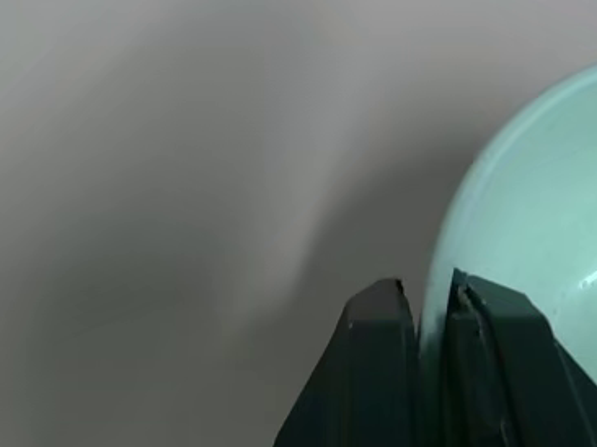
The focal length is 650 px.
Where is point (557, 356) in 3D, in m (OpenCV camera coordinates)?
(0.028, 0.015, 0.068)

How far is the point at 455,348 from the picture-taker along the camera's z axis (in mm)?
72

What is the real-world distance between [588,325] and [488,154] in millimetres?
57

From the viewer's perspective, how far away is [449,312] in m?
0.083

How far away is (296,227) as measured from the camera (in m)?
0.144

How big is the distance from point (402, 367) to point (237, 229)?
77 mm

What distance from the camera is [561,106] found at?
10.0cm

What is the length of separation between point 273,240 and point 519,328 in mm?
77

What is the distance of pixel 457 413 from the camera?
6.8 cm

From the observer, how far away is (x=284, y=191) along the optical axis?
0.148m

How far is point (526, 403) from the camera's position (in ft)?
0.204

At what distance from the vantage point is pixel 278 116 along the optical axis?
0.517ft

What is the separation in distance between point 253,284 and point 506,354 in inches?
2.89

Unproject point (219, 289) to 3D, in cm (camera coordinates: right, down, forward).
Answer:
(-1.6, 1.3, 13.1)

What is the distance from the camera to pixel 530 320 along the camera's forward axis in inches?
2.84

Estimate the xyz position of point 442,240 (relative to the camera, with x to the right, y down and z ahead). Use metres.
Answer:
(0.019, 0.002, 0.085)
